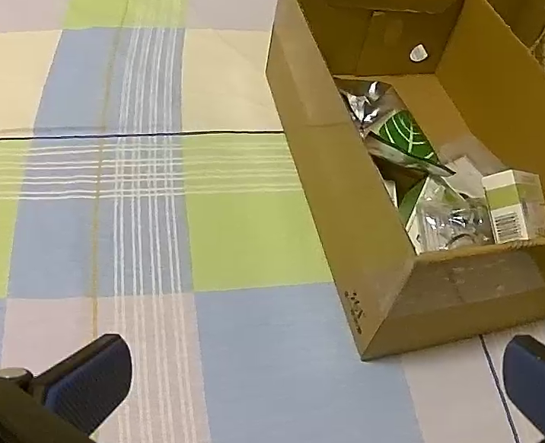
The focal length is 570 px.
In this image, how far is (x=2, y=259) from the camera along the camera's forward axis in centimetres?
41.2

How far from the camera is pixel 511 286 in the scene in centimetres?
36.3

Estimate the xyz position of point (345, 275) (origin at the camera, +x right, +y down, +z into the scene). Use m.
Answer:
(0.053, 0.040, 0.415)

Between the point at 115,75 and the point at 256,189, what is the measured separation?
204 mm

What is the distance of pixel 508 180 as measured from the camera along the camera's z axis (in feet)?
1.247

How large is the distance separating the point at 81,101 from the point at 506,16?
0.878 metres

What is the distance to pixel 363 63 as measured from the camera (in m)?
0.599

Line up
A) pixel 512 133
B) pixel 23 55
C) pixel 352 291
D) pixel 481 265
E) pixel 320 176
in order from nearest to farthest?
1. pixel 481 265
2. pixel 352 291
3. pixel 320 176
4. pixel 512 133
5. pixel 23 55

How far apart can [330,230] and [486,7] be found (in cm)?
29.4

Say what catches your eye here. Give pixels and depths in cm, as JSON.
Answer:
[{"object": "checked tablecloth", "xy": [23, 190], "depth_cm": 45.6}, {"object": "cardboard box", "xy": [489, 281], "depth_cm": 34.8}]

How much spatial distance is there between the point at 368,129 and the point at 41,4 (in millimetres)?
442

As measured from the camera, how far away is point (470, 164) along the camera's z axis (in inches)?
21.42

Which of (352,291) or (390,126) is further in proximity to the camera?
(390,126)

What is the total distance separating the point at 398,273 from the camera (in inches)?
12.83

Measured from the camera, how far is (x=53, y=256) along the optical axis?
421mm

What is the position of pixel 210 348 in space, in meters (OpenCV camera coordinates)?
(-0.045, 0.090, 0.395)

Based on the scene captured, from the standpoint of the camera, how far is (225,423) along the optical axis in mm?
361

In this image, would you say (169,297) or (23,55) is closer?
(169,297)
